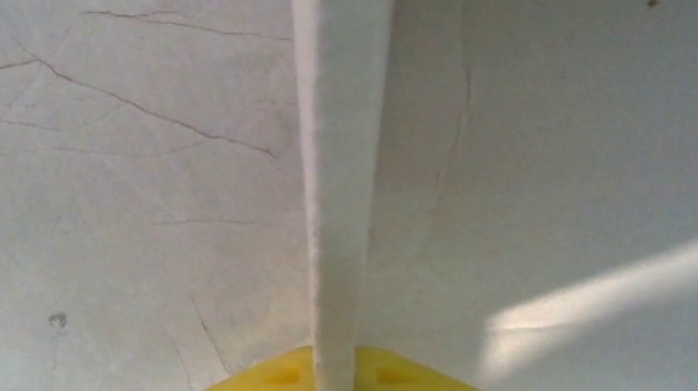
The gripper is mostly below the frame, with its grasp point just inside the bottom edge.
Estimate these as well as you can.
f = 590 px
What's the left/right, up/down, in/out move that gets the jaws onto the white paper box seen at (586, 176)?
[1] left 0.057 m, up 0.011 m, forward 0.049 m
[2] right 0.057 m, up 0.011 m, forward 0.049 m
=> [2] right 0.057 m, up 0.011 m, forward 0.049 m
